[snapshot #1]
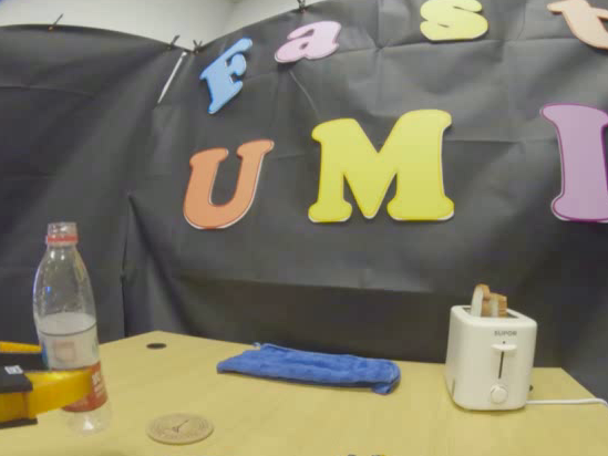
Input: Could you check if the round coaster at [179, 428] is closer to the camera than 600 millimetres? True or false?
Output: true
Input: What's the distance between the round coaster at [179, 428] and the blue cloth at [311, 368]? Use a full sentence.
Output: The Euclidean distance from the round coaster at [179, 428] to the blue cloth at [311, 368] measures 295 millimetres.
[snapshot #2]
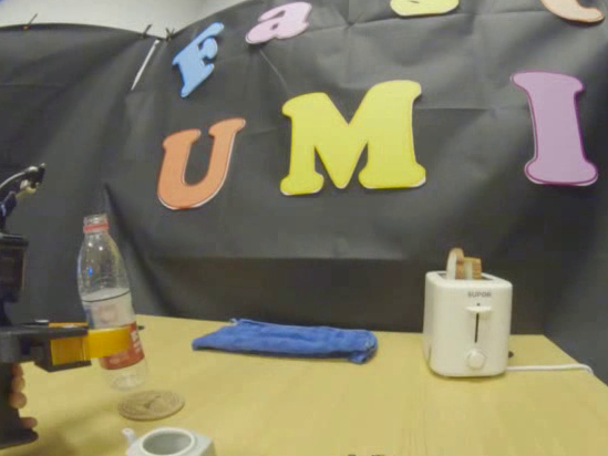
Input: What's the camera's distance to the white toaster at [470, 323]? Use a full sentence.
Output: From the viewpoint of this photo, the white toaster at [470, 323] is 434 millimetres away.
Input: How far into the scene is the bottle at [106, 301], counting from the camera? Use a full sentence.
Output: The z-distance from the camera to the bottle at [106, 301] is 339 millimetres.
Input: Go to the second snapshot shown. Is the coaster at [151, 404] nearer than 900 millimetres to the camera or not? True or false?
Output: true
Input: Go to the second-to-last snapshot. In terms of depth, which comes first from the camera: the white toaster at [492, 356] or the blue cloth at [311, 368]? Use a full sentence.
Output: Of the white toaster at [492, 356] and the blue cloth at [311, 368], nearest the camera position is the white toaster.
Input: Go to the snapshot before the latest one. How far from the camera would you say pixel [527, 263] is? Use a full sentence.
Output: The distance between the lens and pixel [527, 263] is 586 millimetres.
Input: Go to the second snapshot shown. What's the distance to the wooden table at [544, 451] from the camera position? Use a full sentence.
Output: The depth of the wooden table at [544, 451] is 208 millimetres.
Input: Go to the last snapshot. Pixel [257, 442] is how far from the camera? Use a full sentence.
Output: The camera is separated from pixel [257, 442] by 297 millimetres.
